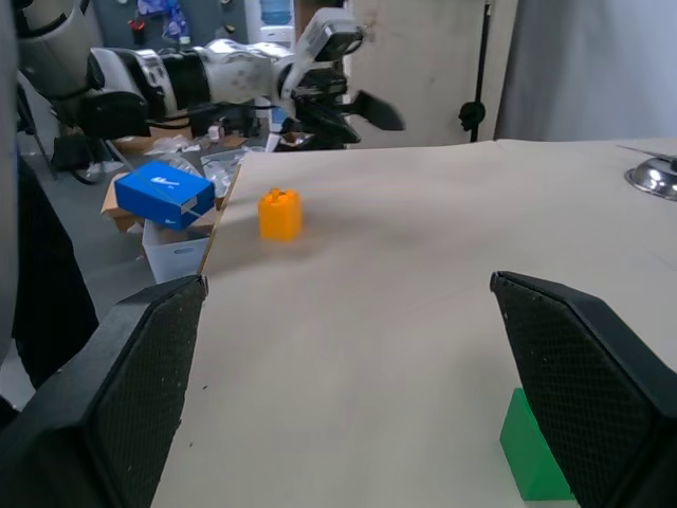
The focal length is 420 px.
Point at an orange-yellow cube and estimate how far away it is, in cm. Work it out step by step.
Position in the image: (280, 216)
Opposite edges: (280, 189), (280, 240)
Span in the image = 240 - 189 = 51 px
Physical span ≈ 4.8 cm
Distance = focal length × physical span / span in the image = 420 × 4.8 / 51 = 39.5 cm
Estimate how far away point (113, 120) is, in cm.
37.0
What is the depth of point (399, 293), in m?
0.325
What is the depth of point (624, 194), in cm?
49.9
